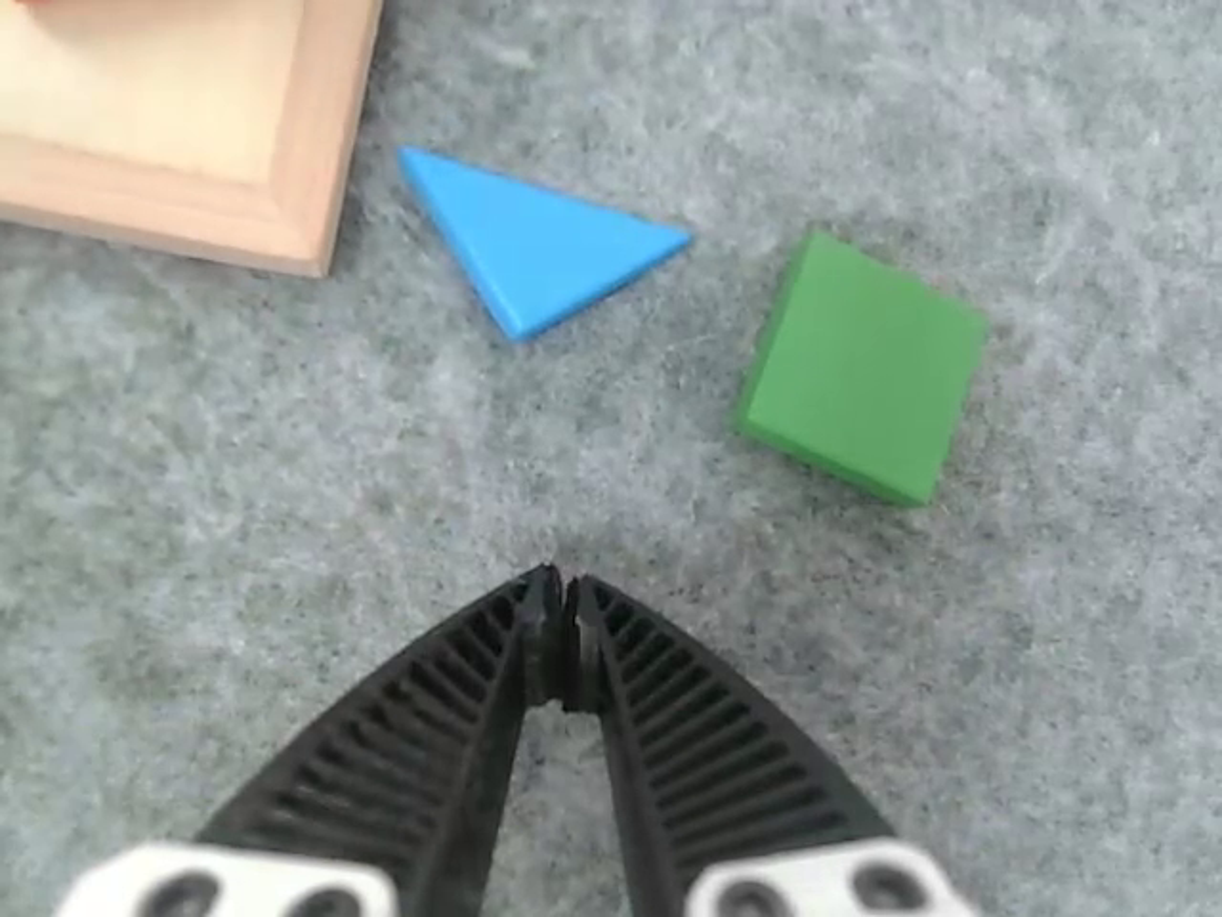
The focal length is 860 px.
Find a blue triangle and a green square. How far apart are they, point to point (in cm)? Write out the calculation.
Blue triangle: at (533, 247), depth ≈ 13.6 cm
Green square: at (863, 362), depth ≈ 14.3 cm
Offset across the image ≈ 5.7 cm
Depth offset = 14.3 − 13.6 = 0.7 cm
Straight-line distance = √(offset across the image² + depth offset²) = √(5.7² + 0.7²) = 5.7 cm
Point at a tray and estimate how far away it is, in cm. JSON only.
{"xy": [289, 193], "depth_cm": 12.9}
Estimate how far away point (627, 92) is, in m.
0.15
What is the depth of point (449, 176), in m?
0.13
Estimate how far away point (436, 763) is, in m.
0.09
